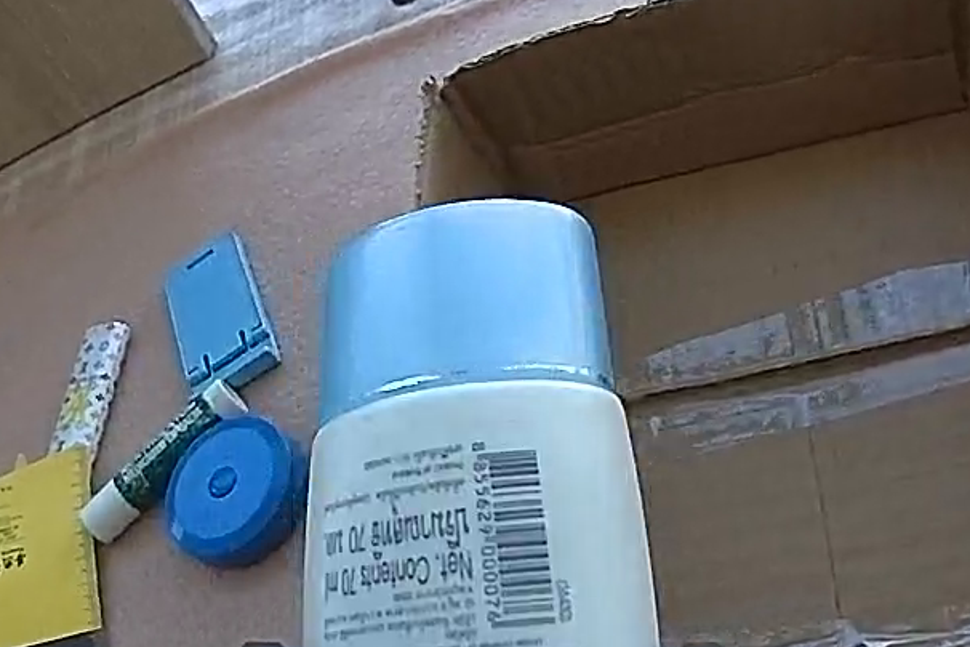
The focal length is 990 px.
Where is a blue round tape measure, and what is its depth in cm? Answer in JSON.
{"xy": [236, 492], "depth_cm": 30.1}
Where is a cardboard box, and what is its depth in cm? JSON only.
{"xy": [956, 478], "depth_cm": 22.1}
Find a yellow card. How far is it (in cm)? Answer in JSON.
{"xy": [32, 550], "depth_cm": 32.7}
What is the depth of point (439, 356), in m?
0.124
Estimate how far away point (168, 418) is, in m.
0.348
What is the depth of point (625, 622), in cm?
11.4
